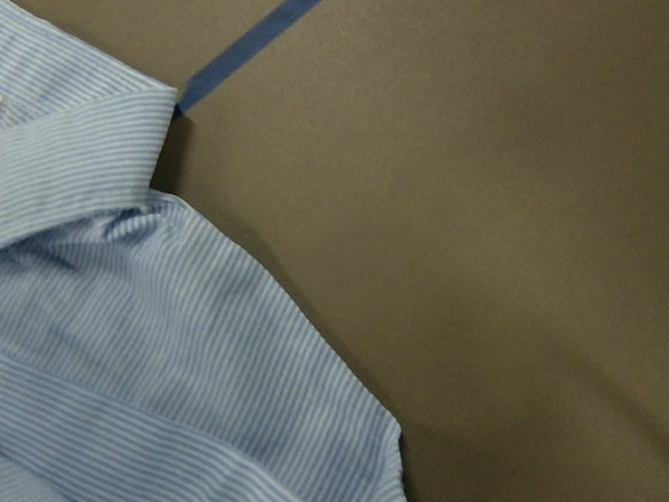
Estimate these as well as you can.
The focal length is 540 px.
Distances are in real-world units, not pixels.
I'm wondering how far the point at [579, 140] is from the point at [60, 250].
About 0.189 m
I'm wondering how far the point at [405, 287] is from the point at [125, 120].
About 0.118 m
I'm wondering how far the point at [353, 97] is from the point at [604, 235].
About 0.098 m
